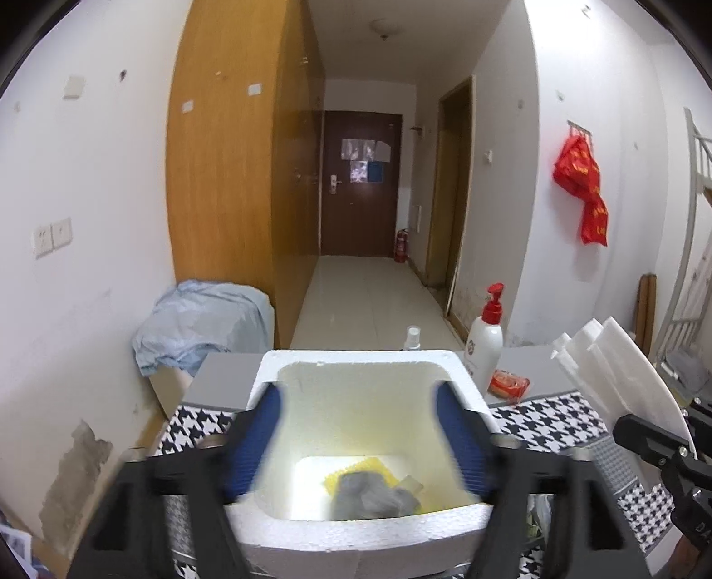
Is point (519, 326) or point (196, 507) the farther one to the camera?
point (519, 326)

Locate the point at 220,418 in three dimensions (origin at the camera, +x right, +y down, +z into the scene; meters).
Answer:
(-0.200, 0.184, 0.343)

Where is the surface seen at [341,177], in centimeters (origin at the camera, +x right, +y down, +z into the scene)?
(-18.8, -150.4, 353.2)

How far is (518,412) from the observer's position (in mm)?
364

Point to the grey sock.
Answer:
(374, 496)

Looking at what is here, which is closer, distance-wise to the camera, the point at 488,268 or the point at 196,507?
the point at 196,507

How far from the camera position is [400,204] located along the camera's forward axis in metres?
3.69

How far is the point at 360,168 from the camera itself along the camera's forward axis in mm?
3494

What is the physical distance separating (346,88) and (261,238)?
3.06 metres

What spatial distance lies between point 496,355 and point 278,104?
1401 mm

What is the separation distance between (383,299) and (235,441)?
2563mm

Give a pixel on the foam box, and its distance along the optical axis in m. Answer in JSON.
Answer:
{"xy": [365, 536], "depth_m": 0.094}

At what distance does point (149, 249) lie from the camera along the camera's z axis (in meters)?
1.06

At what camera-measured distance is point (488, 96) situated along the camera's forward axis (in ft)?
4.65

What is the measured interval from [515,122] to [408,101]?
254.7 centimetres

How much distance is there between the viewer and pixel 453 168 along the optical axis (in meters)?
2.45

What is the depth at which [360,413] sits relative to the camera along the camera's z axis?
25.6 cm

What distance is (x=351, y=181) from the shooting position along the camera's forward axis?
11.679 feet

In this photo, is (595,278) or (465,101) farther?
(465,101)
